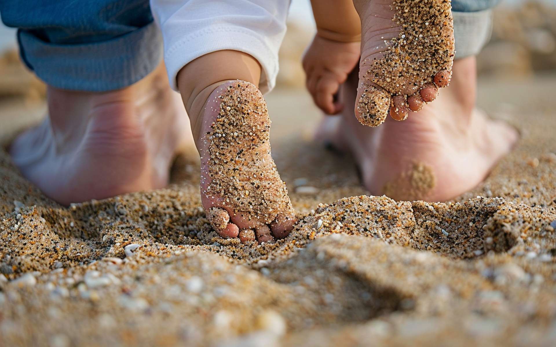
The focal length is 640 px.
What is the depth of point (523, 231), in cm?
38.8
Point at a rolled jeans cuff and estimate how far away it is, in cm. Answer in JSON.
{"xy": [93, 60], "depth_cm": 53.7}
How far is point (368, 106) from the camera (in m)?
0.43
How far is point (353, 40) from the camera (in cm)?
52.3
